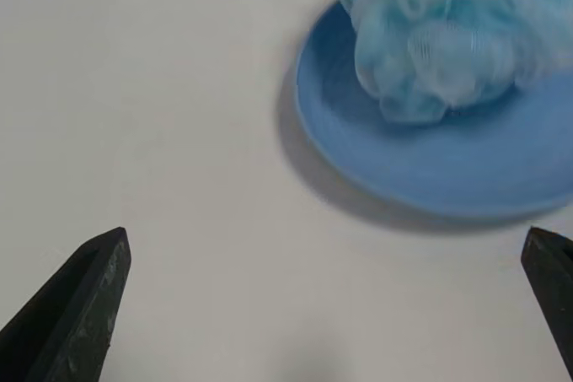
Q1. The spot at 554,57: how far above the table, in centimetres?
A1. 6.0 centimeters

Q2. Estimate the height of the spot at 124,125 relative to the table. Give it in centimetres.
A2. 0.0 centimeters

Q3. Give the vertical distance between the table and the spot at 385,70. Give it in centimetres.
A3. 4.9 centimeters

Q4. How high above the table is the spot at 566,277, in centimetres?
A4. 15.3 centimeters

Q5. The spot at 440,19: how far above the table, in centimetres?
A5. 7.5 centimeters

